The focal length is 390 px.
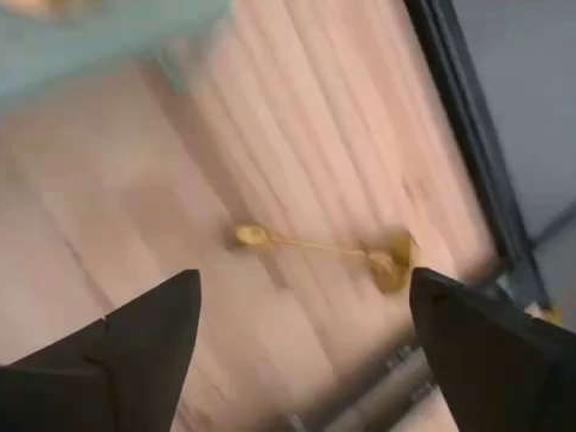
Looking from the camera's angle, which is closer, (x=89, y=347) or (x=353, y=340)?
(x=89, y=347)

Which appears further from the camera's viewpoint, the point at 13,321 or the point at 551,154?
the point at 551,154

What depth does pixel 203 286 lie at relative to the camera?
325mm

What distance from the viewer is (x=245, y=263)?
340 mm

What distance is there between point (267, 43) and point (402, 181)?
0.622 ft

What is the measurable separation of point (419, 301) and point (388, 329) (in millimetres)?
322

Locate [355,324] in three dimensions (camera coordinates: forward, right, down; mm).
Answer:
(387, 67, 107)

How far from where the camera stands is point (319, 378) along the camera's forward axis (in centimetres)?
36.9

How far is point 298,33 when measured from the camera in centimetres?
35.1

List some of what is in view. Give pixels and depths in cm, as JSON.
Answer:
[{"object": "standing holder", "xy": [391, 269], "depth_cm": 39.9}]

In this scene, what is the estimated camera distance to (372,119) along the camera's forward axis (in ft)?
1.27

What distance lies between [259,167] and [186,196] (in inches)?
2.71

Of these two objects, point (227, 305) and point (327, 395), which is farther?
point (327, 395)

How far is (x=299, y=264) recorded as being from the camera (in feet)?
1.18

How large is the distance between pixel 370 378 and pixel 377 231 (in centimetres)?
14.9

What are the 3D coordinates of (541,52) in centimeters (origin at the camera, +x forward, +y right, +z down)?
(46.9, 30.0, -19.4)

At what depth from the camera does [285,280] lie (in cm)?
35.5

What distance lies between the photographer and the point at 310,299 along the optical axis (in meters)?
0.37
